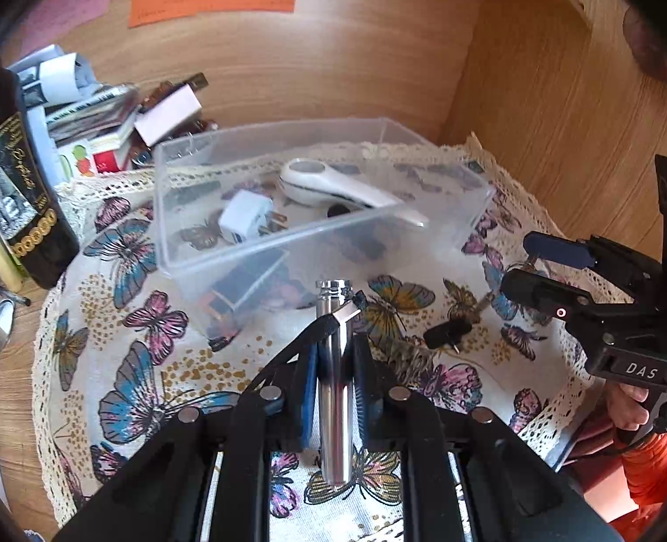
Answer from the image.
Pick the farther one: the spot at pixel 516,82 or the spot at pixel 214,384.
the spot at pixel 516,82
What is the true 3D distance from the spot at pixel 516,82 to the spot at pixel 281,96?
35.5 centimeters
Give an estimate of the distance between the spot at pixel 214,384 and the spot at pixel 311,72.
37.3 centimeters
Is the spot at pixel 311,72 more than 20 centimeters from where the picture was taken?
yes
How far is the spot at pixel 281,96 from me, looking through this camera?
30.8 centimeters
